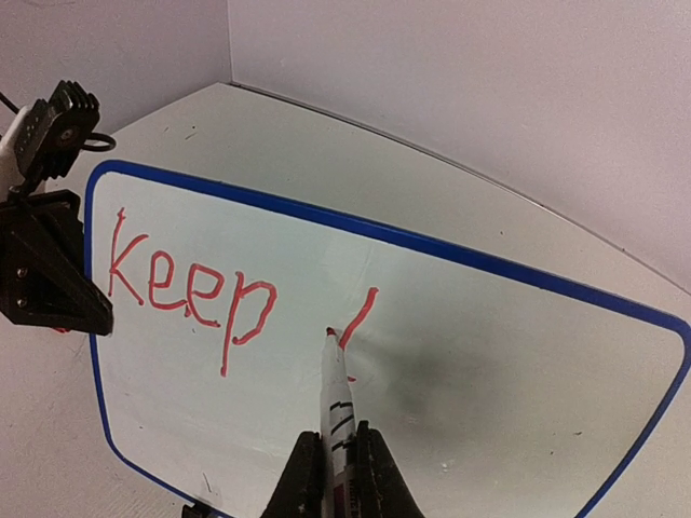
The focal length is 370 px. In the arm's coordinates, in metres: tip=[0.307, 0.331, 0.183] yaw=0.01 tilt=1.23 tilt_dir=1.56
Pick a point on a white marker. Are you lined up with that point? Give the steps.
White marker: at (339, 425)
Going straight down, the gripper lands at: (346, 446)
Gap right in the image ≈ -0.002 m
Gap up in the image ≈ 0.004 m
Image right, in the arm's axes = (cos(yaw), sin(yaw)) = (cos(0.01), sin(0.01)) = (1.000, 0.010)
Image up, in the arm's axes = (-sin(yaw), cos(yaw)) = (-0.010, 1.000)
Move = gap right × image right + gap up × image up = -0.002 × (1.000, 0.010) + 0.004 × (-0.010, 1.000) = (-0.002, 0.004) m
New position = tip + move = (0.307, 0.331) + (-0.002, 0.004) = (0.305, 0.335) m
Length of the move = √((-0.002)² + 0.004²) = 0.004 m
Lined up (within 0.02 m)? 0.004 < 0.02, so yes
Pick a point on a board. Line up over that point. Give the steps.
Board: at (514, 383)
Going straight down, the gripper lands at: (346, 446)
Gap right in the image ≈ 0.068 m
Gap up in the image ≈ 0.026 m
Image right, in the arm's axes = (cos(yaw), sin(yaw)) = (cos(0.01), sin(0.01)) = (1.000, 0.010)
Image up, in the arm's axes = (-sin(yaw), cos(yaw)) = (-0.010, 1.000)
Move = gap right × image right + gap up × image up = 0.068 × (1.000, 0.010) + 0.026 × (-0.010, 1.000) = (0.068, 0.027) m
New position = tip + move = (0.307, 0.331) + (0.068, 0.027) = (0.375, 0.358) m
Length of the move = √(0.068² + 0.027²) = 0.073 m
Lined up before the move (within 0.02 m)? 0.073 ≥ 0.02, so no
